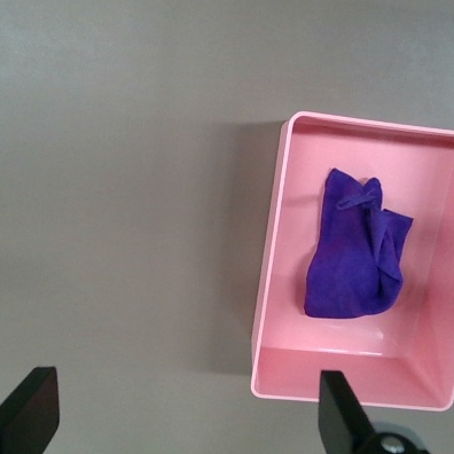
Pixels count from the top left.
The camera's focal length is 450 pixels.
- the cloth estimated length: 17.9cm
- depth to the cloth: 53.7cm
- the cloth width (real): 10.3cm
